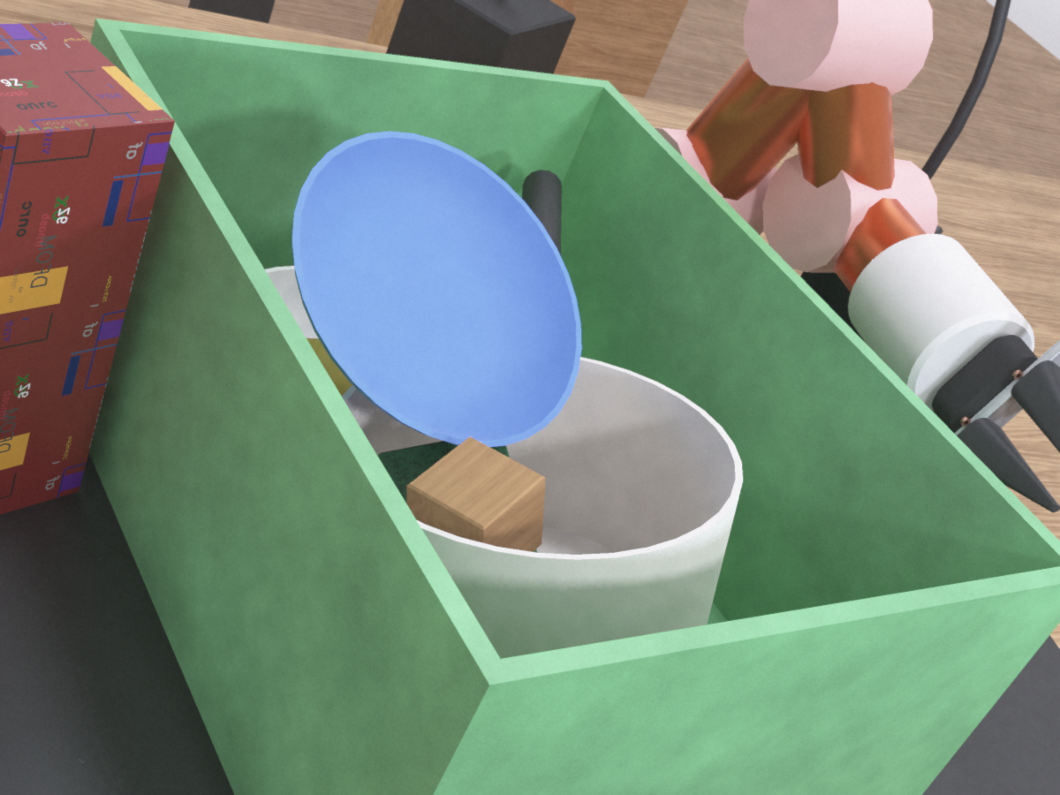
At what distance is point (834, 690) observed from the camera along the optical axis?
21.50 inches

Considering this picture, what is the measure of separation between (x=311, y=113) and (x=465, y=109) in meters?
0.090

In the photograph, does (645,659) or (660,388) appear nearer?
(645,659)

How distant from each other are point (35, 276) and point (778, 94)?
0.411 metres

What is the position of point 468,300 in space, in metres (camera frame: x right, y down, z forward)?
(-0.028, -0.044, 0.669)

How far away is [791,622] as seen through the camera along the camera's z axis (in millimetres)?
500

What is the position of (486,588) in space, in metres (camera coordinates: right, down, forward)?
(-0.016, 0.070, 0.534)

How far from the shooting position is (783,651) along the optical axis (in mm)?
503

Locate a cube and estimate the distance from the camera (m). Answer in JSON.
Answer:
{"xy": [480, 497], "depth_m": 0.560}

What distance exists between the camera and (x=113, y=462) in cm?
66.7

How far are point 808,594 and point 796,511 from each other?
41 mm

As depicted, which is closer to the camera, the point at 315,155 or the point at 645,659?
the point at 645,659

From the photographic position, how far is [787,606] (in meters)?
0.729

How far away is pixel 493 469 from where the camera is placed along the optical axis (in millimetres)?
572

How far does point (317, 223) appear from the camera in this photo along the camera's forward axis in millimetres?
617

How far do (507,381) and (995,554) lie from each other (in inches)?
8.83

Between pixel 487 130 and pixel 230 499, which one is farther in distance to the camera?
pixel 487 130

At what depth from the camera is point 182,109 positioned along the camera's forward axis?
71.1 centimetres
